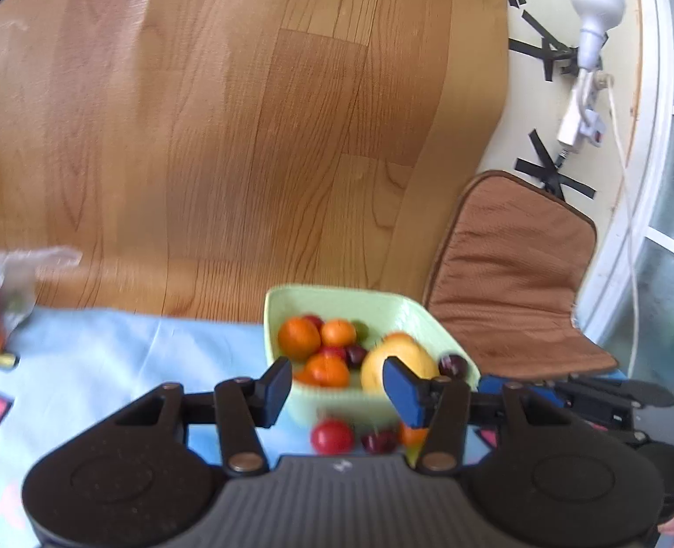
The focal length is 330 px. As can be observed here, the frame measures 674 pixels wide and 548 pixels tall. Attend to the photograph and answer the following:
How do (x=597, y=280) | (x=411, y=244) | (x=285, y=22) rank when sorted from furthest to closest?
(x=597, y=280) > (x=411, y=244) > (x=285, y=22)

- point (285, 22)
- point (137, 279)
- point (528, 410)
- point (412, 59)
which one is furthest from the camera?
point (137, 279)

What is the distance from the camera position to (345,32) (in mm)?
255

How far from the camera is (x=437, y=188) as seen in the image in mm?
370

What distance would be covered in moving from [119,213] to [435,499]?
0.375 meters

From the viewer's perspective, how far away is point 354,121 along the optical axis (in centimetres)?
30.1

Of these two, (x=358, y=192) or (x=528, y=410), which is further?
(x=358, y=192)

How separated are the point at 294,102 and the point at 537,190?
34.6cm

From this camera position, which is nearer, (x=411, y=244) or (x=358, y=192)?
(x=358, y=192)

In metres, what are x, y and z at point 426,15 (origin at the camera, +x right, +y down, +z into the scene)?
(0.093, -0.278, 0.259)

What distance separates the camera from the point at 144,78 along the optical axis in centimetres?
23.8

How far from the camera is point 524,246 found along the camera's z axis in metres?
0.418

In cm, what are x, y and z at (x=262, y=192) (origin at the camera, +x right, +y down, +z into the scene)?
(-7.7, -8.5, 32.7)

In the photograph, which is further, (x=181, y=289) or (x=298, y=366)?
(x=181, y=289)

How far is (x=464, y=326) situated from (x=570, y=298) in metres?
0.292

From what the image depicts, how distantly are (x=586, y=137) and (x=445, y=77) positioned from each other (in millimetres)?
237

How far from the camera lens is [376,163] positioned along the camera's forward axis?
33.4cm

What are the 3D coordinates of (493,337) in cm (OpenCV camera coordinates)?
(21.0, 8.3, 39.6)

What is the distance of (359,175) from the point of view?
33.9cm

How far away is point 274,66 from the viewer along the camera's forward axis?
0.260m

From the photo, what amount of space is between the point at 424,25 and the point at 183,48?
245 mm

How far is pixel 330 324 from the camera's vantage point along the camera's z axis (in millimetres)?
306

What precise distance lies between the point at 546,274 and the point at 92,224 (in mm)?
644
